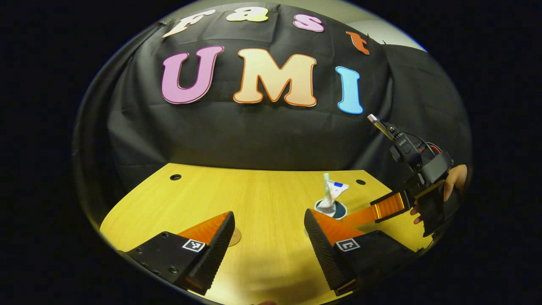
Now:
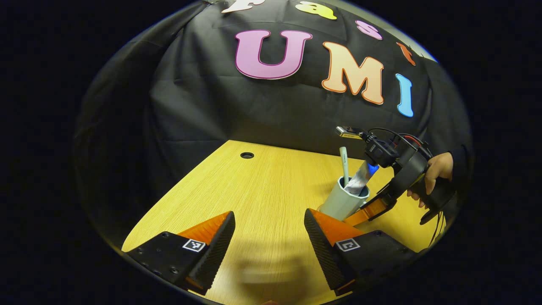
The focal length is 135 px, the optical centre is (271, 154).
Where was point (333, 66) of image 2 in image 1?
[246, 75]
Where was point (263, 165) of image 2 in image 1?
[183, 186]
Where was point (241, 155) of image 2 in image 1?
[171, 177]
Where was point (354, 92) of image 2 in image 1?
[273, 99]
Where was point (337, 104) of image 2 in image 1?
[256, 116]
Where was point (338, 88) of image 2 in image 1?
[252, 98]
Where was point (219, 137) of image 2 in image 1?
[160, 160]
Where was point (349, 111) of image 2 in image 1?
[272, 121]
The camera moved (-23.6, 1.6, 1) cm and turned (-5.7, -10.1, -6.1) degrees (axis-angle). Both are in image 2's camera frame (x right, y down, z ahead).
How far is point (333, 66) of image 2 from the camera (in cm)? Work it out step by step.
In image 1: (246, 75)
Lens distortion: too large to triangulate
Depth ≈ 40.6 cm
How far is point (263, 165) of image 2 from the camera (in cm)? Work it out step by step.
In image 1: (183, 186)
Lens distortion: too large to triangulate
Depth ≈ 47.4 cm
